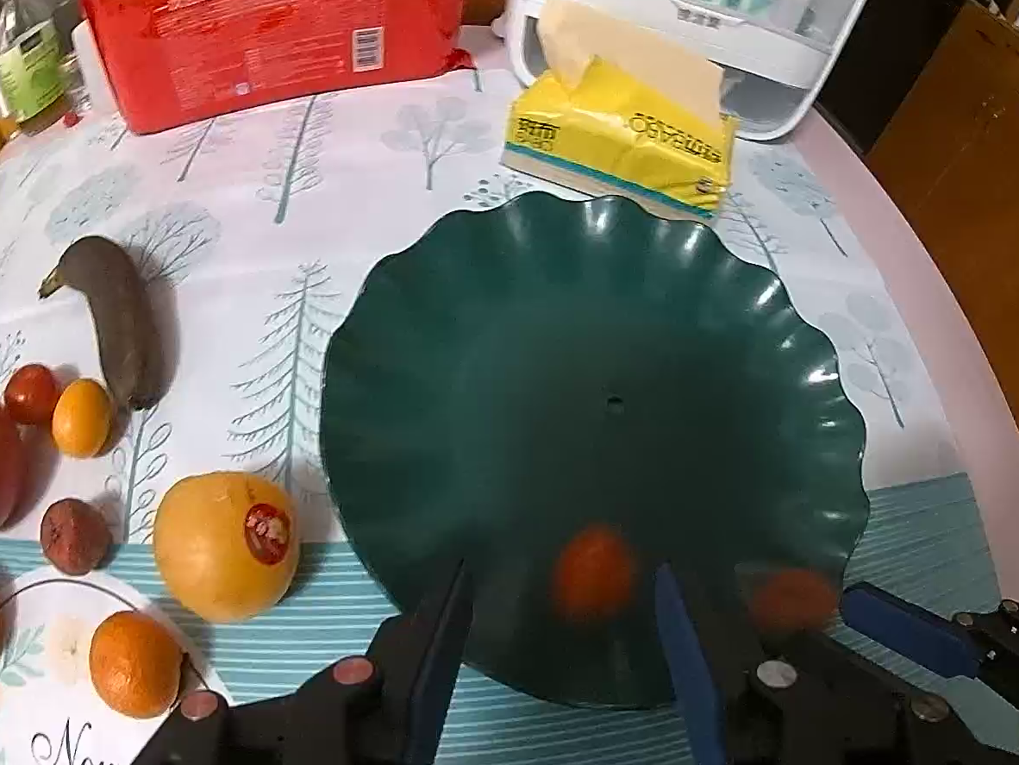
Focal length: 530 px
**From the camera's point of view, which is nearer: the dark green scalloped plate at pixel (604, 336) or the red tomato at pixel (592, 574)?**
the red tomato

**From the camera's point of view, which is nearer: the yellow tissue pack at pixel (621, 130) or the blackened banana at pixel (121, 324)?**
the blackened banana

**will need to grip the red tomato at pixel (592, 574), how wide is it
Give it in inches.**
1.3in

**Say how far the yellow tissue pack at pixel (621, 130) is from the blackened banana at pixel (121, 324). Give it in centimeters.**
27.5cm

